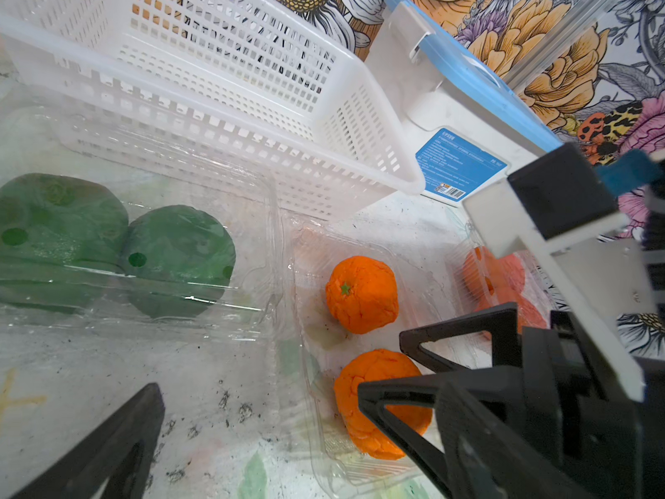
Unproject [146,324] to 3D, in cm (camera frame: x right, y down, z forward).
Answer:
(-12.2, 4.6, 17.3)

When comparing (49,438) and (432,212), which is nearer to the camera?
(49,438)

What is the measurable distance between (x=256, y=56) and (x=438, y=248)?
14.46 inches

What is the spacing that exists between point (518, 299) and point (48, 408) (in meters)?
0.442

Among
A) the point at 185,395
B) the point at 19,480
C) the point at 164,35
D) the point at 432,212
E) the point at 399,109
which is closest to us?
the point at 19,480

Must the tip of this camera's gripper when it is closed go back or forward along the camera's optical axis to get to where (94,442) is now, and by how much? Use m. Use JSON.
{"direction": "back", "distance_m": 0.031}

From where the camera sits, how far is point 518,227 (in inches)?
5.23

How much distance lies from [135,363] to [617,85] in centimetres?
88.8

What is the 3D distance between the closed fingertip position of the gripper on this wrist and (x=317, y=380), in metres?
0.137

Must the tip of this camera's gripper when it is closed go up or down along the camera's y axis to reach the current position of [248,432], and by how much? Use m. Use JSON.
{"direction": "down", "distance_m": 0.062}

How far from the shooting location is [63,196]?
0.126 m

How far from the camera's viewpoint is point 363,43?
20.34 inches

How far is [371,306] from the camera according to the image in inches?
9.65

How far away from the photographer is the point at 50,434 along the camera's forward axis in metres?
0.126

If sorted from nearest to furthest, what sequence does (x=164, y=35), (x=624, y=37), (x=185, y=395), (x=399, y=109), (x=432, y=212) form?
(x=185, y=395), (x=164, y=35), (x=399, y=109), (x=432, y=212), (x=624, y=37)

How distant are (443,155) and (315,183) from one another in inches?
11.20

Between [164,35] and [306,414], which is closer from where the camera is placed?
[306,414]

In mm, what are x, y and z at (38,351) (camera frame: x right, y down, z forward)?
(-160, 52, 137)

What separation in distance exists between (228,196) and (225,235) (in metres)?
0.095

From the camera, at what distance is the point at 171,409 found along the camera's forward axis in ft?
0.525

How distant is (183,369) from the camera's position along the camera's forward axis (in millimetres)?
173

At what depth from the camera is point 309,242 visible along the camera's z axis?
0.971 ft

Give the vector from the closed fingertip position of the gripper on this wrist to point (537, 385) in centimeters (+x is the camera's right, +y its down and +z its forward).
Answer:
(8.8, 0.1, 2.2)

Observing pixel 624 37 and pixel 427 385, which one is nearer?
pixel 427 385

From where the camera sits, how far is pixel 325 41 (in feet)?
1.224

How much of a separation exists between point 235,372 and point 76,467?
13.8 centimetres

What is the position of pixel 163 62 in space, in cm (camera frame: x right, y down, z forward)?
(-20.3, -20.9, 30.9)
